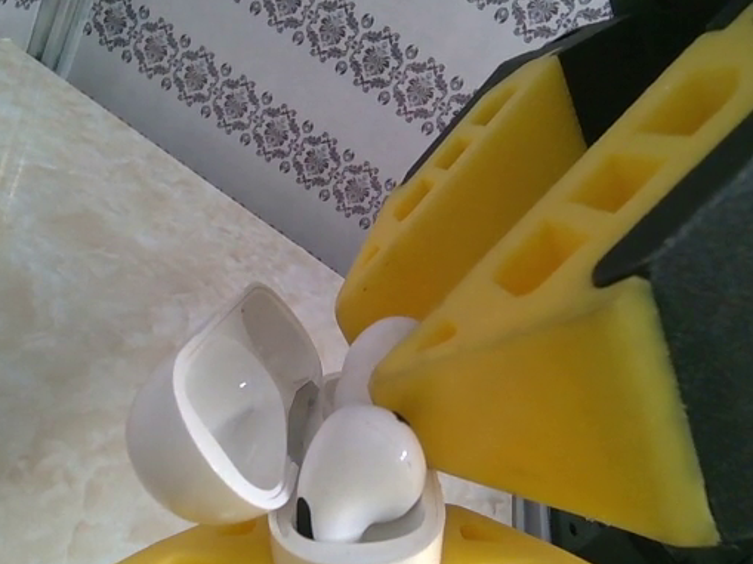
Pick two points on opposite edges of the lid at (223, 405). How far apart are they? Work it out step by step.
Real size ~ 2.2 cm
Edge pixels: (176, 353), (295, 482)
Apparent size = sqrt((295 - 176)**2 + (482 - 353)**2) = 176 px
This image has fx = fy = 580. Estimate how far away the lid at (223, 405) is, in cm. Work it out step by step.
Distance = focal length * real size / apparent size = 580 * 2.2 / 176 = 7.2 cm
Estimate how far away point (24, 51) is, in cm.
69.9
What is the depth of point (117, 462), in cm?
30.5
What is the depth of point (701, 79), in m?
0.064
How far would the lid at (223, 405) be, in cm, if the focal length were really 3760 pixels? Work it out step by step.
Distance = focal length * real size / apparent size = 3760 * 2.2 / 176 = 47.0 cm
